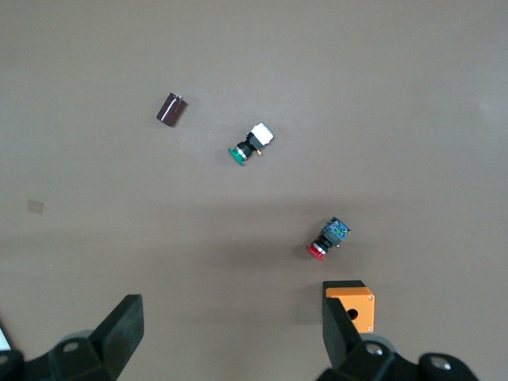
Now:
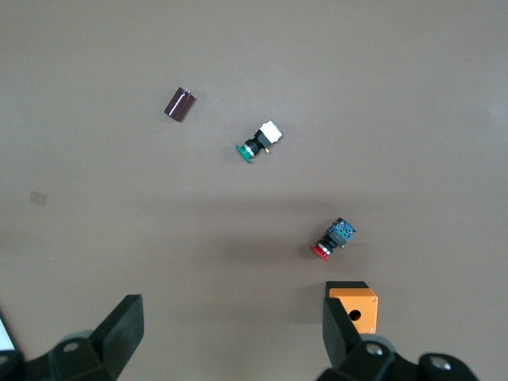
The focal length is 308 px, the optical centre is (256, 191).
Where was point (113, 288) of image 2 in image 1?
[111, 294]
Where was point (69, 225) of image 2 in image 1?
[66, 232]
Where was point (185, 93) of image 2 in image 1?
[176, 98]
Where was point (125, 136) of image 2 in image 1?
[118, 143]
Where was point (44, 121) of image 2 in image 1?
[39, 130]
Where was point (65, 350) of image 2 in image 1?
on the gripper
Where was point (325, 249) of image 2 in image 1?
[320, 249]
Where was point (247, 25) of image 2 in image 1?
[235, 29]
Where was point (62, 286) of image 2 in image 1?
[60, 293]
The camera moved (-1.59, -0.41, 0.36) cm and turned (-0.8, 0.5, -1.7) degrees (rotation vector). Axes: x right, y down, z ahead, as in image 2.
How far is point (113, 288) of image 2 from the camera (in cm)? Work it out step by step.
Match in image 1: (111, 294)
Lens distortion: small
Corrected for the turn = (111, 294) rotated by (0.8, -0.5, 1.7) degrees = (105, 285)
Disparity in x = 105 - 113 = -8 px, too small to triangulate
Estimated depth ≈ 59.2 cm
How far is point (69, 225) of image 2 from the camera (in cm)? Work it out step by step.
Match in image 1: (66, 232)
Lens distortion: small
Corrected for the turn = (66, 232) rotated by (0.8, -0.5, 1.7) degrees = (62, 222)
Disparity in x = 62 - 69 = -7 px, too small to triangulate
Estimated depth ≈ 57.5 cm
